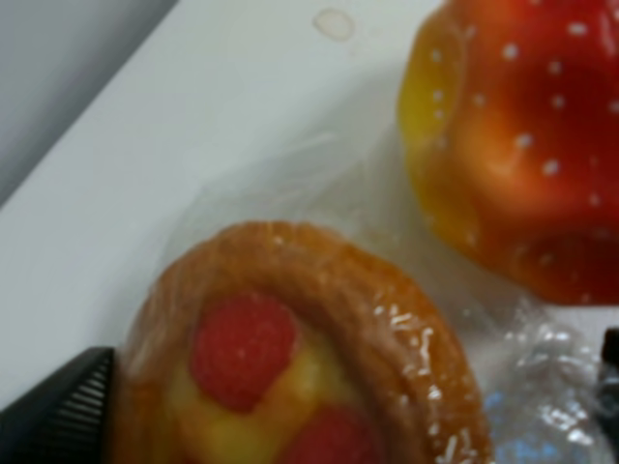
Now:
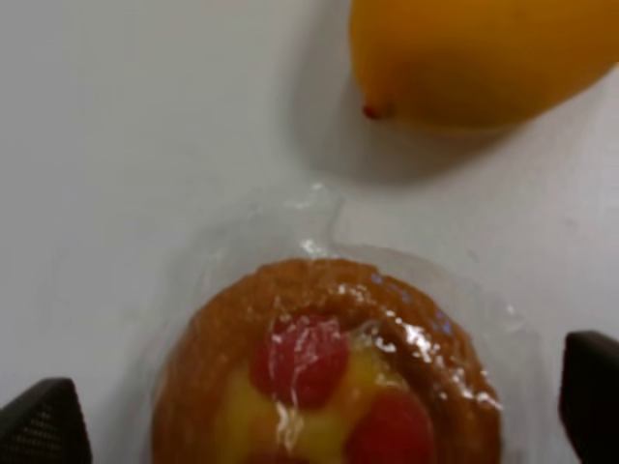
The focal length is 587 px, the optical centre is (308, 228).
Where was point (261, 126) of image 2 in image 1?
out of view
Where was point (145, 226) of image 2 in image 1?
out of view
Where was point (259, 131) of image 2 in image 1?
out of view
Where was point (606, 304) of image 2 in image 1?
out of view
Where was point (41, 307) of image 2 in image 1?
out of view
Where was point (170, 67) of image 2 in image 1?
out of view
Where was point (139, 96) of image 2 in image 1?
out of view
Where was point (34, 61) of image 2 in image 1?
out of view
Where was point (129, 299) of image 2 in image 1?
out of view
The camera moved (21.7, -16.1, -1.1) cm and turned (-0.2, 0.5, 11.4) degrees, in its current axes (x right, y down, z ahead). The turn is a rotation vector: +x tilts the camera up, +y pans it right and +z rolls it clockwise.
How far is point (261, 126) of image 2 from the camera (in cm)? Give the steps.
Match in image 1: out of view, so can't triangulate
Depth ≈ 17.2 cm
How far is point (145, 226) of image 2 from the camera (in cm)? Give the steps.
Match in image 1: out of view, so can't triangulate
Depth ≈ 16.7 cm
